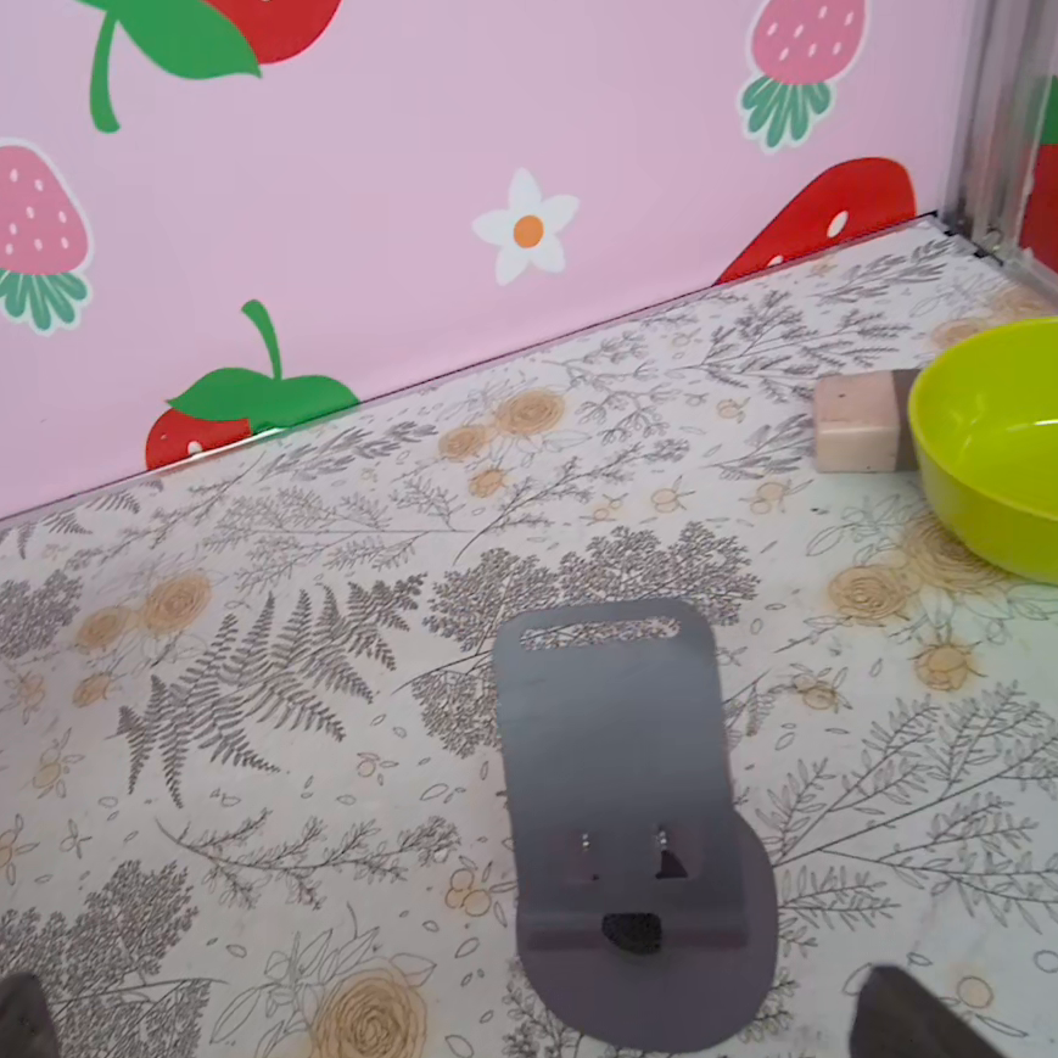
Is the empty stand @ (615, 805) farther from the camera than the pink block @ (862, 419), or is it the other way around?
pink block
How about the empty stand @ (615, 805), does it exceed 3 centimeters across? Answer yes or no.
yes
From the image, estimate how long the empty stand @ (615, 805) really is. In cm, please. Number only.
13.1
